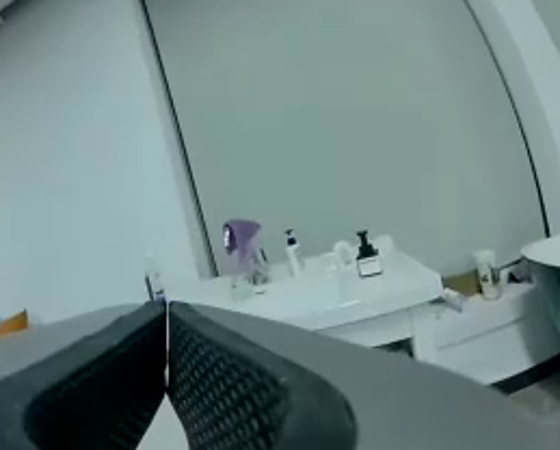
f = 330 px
Input: distance camera the vanity at (x=329, y=290)
Output: around 121 cm
Input: What is the depth value of point (x=115, y=137)?
Output: around 138 cm
Input: Length of the straight line joining point (x=115, y=137) and the vanity at (x=329, y=290)?
Output: around 115 cm
Input: What depth would a depth sensor at the camera report for point (x=139, y=50)?
Output: around 133 cm
Input: Does point (x=225, y=204) lie beyond 400 cm of the camera? (yes/no)
Output: no
Input: What's the camera depth reading for point (x=440, y=213)?
Output: around 148 cm
Input: How far apart are point (x=230, y=3) and point (x=29, y=260) in real space, point to point?
Output: around 182 cm
